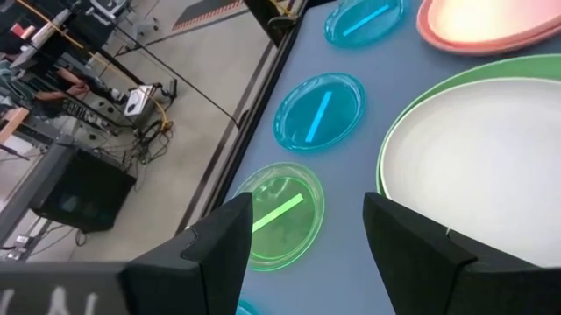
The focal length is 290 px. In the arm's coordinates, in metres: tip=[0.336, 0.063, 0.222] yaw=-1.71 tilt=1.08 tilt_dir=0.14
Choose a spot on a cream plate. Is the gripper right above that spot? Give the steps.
Cream plate: at (472, 148)
Spot straight below the gripper: (406, 312)
Error right in the picture ≈ 0.106 m
Error up in the picture ≈ 0.137 m
Picture right, in the arm's axes = (cos(yaw), sin(yaw)) = (cos(-1.71), sin(-1.71)) = (-0.139, -0.990)
Picture up, in the arm's axes = (-sin(yaw), cos(yaw)) = (0.990, -0.139)
Move = error right × picture right + error up × picture up = 0.106 × (-0.139, -0.990) + 0.137 × (0.990, -0.139) = (0.121, -0.124) m
Target = tip + move = (0.336, 0.063) + (0.121, -0.124) = (0.457, -0.061) m
Distance to move = √(0.121² + (-0.124)²) = 0.173 m
Lined up (within 0.02 m)? 0.173 ≥ 0.02, so no
